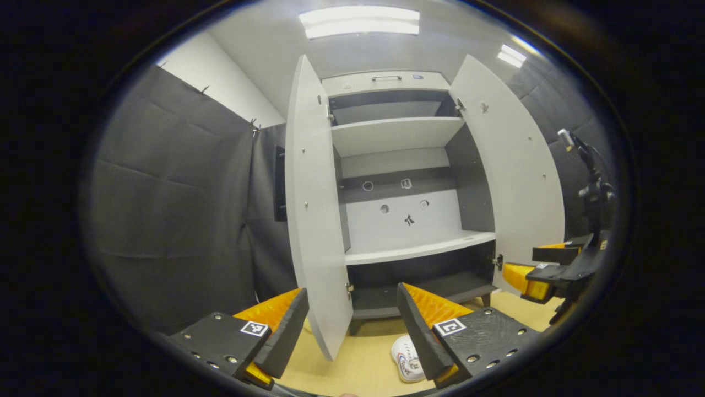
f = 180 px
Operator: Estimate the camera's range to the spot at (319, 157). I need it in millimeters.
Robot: 384
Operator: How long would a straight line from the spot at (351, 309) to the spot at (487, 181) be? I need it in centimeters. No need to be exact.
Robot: 60
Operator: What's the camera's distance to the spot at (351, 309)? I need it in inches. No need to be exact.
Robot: 16
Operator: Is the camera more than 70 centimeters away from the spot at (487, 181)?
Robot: nope
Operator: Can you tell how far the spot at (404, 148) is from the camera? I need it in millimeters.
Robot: 756
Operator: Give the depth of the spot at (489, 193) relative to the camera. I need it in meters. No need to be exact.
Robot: 0.42
